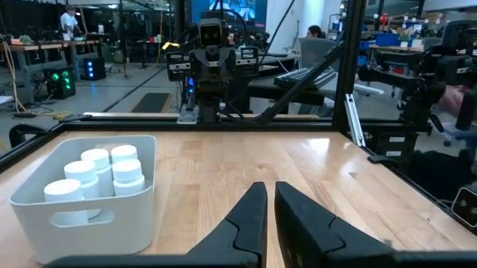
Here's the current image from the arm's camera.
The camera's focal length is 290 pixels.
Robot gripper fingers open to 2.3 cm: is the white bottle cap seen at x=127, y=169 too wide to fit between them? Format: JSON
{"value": true}

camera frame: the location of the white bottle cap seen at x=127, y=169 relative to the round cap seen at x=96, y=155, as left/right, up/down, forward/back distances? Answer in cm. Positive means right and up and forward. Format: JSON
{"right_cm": 5.5, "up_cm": -1.6, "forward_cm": -2.4}

